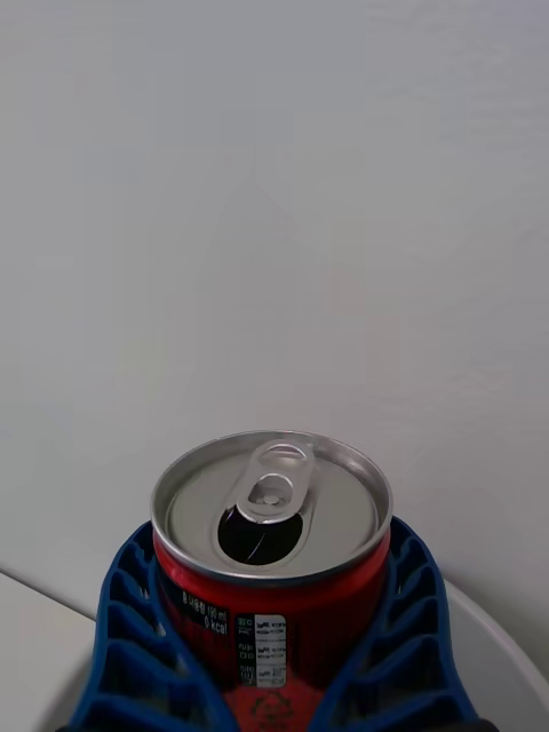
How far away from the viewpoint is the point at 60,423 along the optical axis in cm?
31.9

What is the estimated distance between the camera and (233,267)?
20.6 centimetres

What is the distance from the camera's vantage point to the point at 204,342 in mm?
232

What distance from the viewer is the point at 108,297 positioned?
247 mm

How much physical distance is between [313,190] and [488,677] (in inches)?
8.39

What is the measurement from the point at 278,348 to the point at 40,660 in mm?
437

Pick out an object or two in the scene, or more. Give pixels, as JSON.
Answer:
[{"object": "can", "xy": [271, 572]}]

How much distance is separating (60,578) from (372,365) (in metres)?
0.44

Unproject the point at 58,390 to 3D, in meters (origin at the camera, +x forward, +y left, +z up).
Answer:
(0.302, 0.142, -0.014)

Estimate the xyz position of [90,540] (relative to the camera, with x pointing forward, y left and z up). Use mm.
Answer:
(388, 155, -149)

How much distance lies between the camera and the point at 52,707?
39.8 centimetres

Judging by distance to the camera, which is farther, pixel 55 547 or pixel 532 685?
pixel 55 547

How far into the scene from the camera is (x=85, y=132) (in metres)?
0.21

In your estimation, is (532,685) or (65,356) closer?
(532,685)

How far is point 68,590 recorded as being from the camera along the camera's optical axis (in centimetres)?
47.4

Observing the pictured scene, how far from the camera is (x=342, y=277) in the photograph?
0.615ft

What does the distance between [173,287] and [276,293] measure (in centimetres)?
5.7

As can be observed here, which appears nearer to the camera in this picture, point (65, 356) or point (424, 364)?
point (424, 364)
